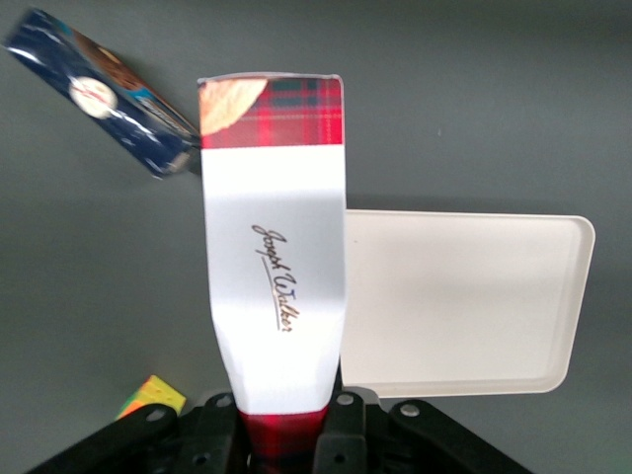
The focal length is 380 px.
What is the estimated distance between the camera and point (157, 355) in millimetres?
492

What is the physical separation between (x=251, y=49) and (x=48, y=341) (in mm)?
428

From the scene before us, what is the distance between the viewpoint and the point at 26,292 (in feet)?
1.498

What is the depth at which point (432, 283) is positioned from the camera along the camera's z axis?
0.497 meters

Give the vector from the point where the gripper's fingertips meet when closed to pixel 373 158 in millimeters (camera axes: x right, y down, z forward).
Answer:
(79, -154, 300)

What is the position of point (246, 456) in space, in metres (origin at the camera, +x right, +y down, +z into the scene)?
(-0.022, 0.064, 0.114)

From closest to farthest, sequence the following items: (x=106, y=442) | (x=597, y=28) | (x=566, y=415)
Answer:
(x=106, y=442) < (x=597, y=28) < (x=566, y=415)

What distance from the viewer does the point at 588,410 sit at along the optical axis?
0.561 metres

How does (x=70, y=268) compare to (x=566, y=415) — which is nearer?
(x=70, y=268)

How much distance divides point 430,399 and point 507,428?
0.433ft

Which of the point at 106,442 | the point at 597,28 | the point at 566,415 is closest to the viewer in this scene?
the point at 106,442

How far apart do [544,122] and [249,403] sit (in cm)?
51.1

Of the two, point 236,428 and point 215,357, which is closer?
point 236,428

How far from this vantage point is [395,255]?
48.5cm

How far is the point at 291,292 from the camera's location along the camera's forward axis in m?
0.095

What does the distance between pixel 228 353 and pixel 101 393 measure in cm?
50.1

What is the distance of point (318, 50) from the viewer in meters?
0.433

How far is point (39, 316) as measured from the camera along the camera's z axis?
1.524 feet

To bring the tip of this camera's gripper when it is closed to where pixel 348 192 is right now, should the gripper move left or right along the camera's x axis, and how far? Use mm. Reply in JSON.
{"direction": "right", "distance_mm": 48}

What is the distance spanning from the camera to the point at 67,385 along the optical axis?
1.592 feet

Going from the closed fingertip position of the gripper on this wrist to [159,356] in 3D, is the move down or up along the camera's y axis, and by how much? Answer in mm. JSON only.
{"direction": "down", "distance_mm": 96}

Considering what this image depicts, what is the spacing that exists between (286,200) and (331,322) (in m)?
0.033

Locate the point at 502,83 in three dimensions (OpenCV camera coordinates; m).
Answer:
(0.220, -0.190, 0.456)

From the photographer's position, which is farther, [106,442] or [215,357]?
[215,357]

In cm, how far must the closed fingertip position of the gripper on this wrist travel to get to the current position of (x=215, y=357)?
37.0

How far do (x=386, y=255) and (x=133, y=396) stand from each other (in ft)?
1.197

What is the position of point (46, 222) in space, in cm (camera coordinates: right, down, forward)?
(-31.7, -2.3, 44.4)
